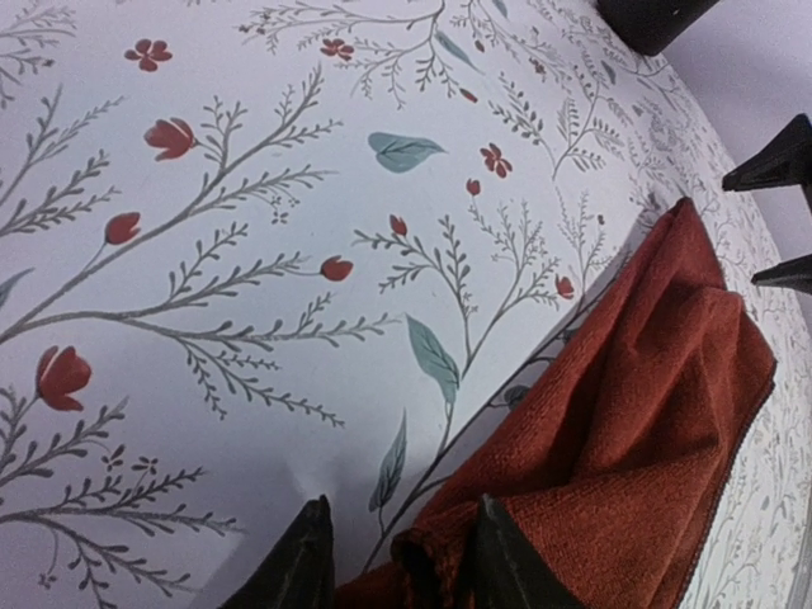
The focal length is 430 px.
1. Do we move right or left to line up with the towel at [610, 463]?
right
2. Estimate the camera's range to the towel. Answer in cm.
approximately 12.2 centimeters
